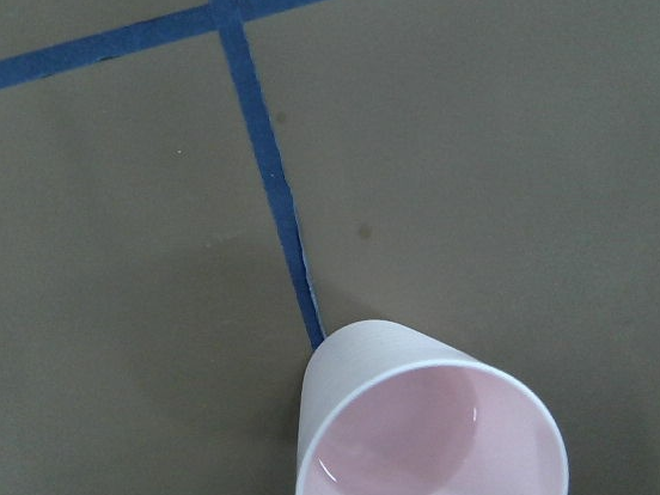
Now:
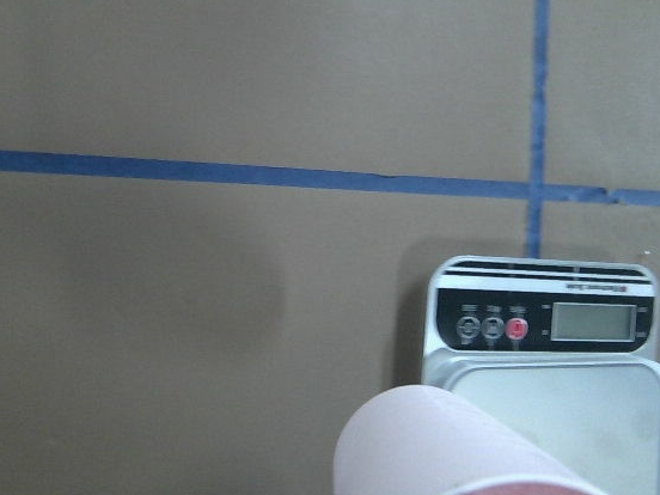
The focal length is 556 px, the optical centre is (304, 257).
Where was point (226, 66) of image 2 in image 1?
out of view
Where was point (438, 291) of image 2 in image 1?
out of view
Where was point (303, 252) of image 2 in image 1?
out of view
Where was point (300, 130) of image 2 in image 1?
out of view
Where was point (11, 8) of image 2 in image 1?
out of view
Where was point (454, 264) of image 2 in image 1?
out of view
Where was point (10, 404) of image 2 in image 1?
[583, 219]
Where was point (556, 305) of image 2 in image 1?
out of view
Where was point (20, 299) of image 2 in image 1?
[568, 97]
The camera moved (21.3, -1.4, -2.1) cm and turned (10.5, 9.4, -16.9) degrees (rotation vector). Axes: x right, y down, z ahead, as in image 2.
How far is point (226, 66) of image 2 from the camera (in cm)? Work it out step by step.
In image 1: out of view, so can't triangulate
Estimated depth ≈ 28.8 cm
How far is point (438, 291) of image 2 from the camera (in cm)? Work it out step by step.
In image 1: out of view, so can't triangulate
Estimated depth ≈ 29.6 cm
